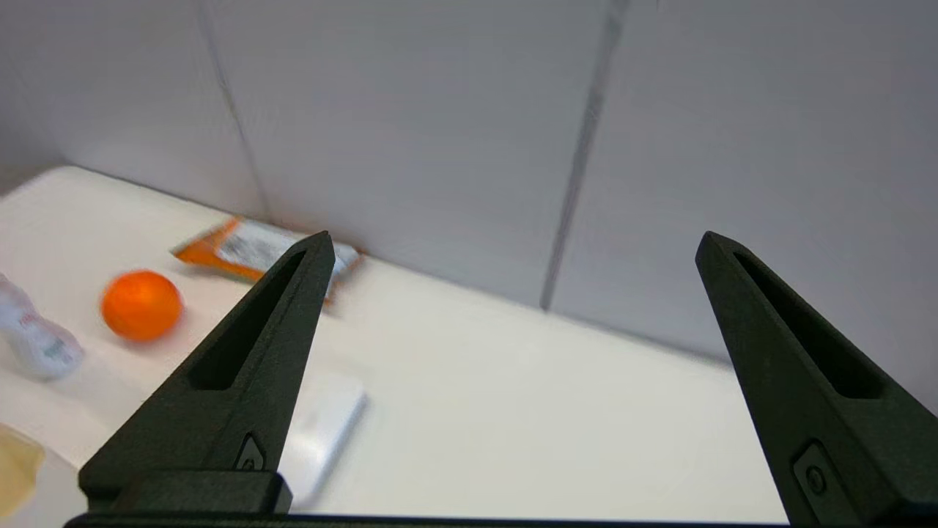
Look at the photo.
Q1. What's the actual width across the orange (inches)? No need to be exact.
A1. 3 inches.

Q2. Work out how far the white bottle is from the camera's viewpoint. Use inches. No need to be exact.
A2. 20 inches.

Q3. Estimate the true distance between the orange seen at <141, 303> and the white bottle seen at <44, 345>. Use inches. No need to be exact.
A3. 4 inches.

Q4. How far is the orange from me, looking through this camera (inches)? No need to be exact.
A4. 21 inches.

